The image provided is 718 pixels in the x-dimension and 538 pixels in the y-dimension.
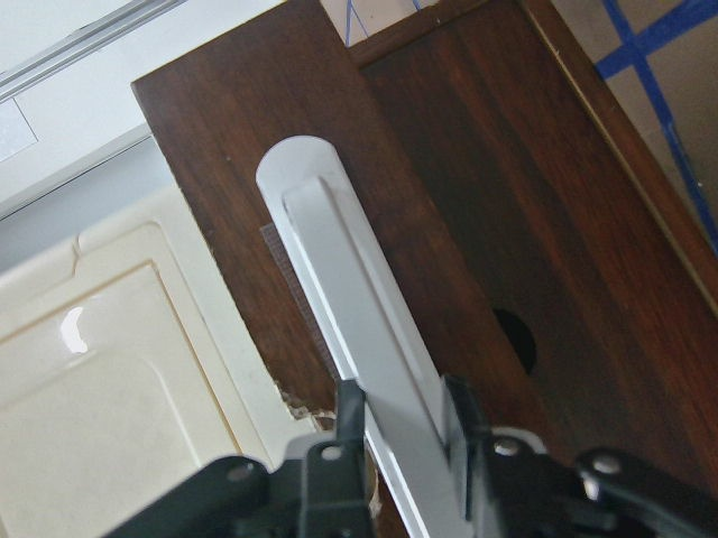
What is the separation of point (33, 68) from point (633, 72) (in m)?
1.034

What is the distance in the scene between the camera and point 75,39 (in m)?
0.910

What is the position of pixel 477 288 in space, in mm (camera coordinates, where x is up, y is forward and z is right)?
(-7, 180, 37)

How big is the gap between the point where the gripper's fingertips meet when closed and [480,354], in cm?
3.3

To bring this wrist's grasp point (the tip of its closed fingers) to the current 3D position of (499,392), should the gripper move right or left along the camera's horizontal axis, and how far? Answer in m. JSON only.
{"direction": "right", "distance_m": 0.033}

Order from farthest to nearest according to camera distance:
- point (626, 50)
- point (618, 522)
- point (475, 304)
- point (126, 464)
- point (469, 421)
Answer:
1. point (126, 464)
2. point (626, 50)
3. point (475, 304)
4. point (469, 421)
5. point (618, 522)

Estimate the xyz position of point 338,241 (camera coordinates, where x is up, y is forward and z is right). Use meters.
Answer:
(0.007, 0.153, -0.009)

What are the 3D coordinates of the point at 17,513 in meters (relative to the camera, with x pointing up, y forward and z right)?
(-0.127, 0.268, -0.180)

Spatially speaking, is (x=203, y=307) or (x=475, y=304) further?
(x=203, y=307)

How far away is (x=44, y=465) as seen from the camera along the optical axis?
0.882 ft

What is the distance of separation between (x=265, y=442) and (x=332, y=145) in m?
0.153

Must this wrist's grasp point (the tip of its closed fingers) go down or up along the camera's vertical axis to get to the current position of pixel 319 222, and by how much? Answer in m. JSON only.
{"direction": "up", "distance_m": 0.052}

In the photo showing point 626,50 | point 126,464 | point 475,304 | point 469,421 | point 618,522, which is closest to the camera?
point 618,522

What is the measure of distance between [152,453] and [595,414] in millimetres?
215

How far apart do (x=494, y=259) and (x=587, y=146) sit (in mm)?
72

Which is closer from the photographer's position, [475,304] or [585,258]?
[475,304]

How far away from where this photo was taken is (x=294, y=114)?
0.184m

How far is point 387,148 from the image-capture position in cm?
18.3

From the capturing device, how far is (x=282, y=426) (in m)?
0.257

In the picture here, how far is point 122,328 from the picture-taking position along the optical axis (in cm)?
26.9

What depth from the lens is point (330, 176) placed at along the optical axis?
0.168m

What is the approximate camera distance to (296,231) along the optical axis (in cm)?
15.5

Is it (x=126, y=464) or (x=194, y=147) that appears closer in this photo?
(x=194, y=147)

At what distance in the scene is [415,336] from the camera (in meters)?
0.156

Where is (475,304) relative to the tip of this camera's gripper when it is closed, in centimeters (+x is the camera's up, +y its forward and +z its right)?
(2.6, 2.0, 2.5)

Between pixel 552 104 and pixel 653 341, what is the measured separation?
0.122 m

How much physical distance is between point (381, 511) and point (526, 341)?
11.0cm
